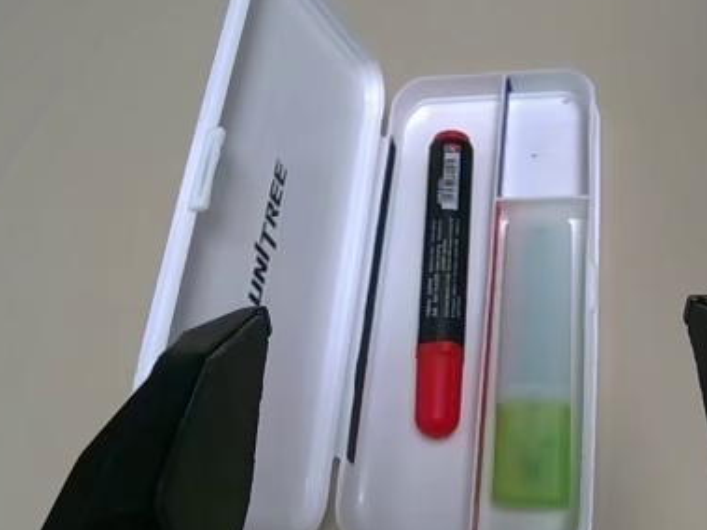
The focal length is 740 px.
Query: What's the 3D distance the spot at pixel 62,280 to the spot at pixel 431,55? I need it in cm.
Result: About 19.7 cm.
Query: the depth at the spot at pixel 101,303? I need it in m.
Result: About 0.332 m.
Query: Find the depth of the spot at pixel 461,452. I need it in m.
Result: About 0.258 m.
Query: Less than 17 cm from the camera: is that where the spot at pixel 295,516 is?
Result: No.
